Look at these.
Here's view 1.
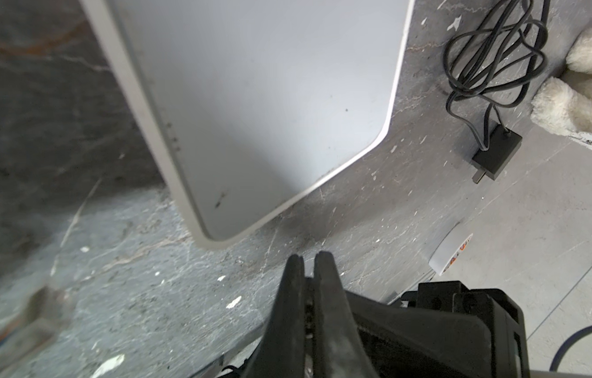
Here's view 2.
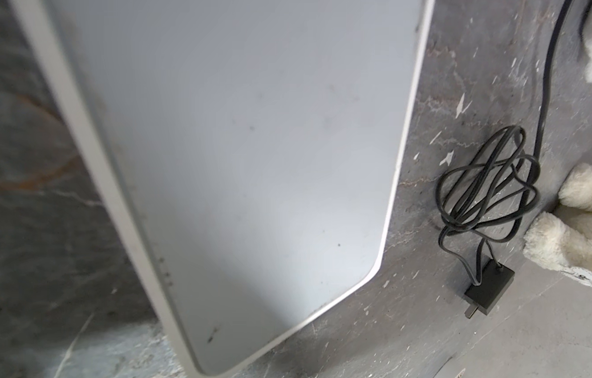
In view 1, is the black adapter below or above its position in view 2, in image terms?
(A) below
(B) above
(B)
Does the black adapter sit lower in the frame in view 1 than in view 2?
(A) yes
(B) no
(B)
